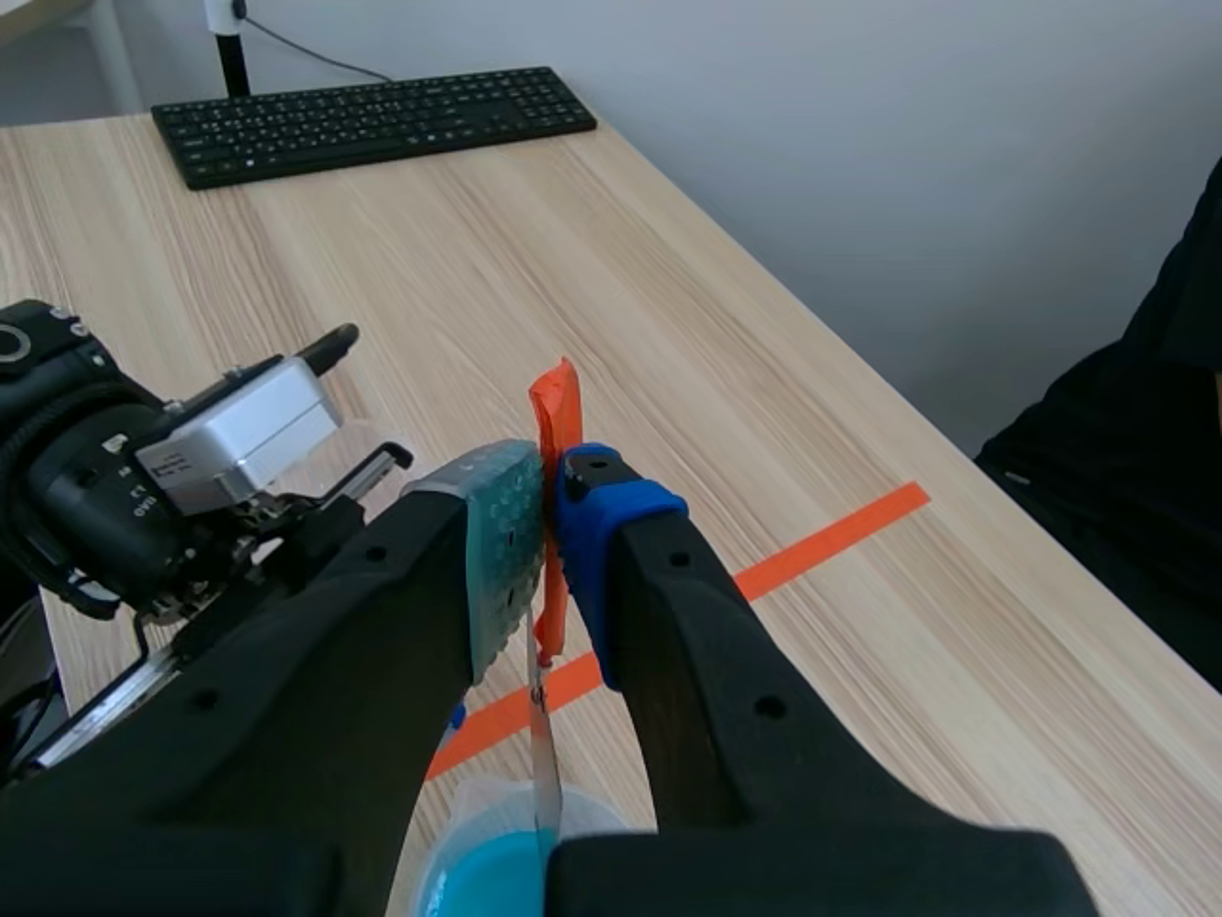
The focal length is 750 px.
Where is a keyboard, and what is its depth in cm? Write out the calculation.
Pixel: (373, 119)
Edges: (169, 149), (580, 103)
Size in the image = sqrt((580 - 169)^2 + (149 - 103)^2) = 414 px
Actual size ≈ 40.8 cm
Distance = focal length * actual size / size in the image = 750 * 40.8 / 414 = 73.9 cm
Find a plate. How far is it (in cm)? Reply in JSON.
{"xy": [489, 879], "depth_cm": 32.6}
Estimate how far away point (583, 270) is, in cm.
65.1
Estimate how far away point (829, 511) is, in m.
0.528
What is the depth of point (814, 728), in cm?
6.4
